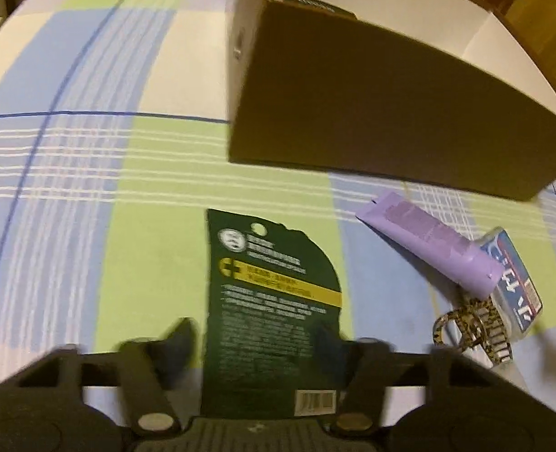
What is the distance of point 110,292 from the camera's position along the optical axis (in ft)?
0.53

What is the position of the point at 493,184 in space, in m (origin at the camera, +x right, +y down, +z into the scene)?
(0.203, -0.041, 0.270)

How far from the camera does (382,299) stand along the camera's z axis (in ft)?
0.67

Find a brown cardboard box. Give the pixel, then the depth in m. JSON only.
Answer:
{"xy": [389, 121], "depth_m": 0.196}

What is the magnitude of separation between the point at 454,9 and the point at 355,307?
0.40 m

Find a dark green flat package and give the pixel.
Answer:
(266,308)

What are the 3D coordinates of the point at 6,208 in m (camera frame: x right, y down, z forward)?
(-0.171, -0.013, 0.163)

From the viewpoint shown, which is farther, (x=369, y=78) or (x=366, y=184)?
(x=366, y=184)

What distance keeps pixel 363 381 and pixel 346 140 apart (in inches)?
6.57

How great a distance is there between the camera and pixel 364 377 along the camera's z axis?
0.253 ft

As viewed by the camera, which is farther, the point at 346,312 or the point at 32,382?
the point at 346,312

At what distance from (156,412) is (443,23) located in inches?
19.29

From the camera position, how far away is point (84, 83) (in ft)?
0.73

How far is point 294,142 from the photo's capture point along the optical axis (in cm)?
21.2

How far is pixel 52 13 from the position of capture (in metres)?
0.26

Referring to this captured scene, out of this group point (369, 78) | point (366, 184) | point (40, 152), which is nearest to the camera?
point (369, 78)

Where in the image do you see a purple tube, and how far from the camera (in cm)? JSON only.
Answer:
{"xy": [430, 239], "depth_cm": 21.2}

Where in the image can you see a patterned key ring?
[475, 326]

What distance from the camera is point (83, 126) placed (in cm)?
20.5

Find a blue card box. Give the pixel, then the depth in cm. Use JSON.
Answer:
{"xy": [513, 272], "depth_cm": 21.2}

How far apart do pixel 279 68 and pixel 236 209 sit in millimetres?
90

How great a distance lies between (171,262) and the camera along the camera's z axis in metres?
0.18
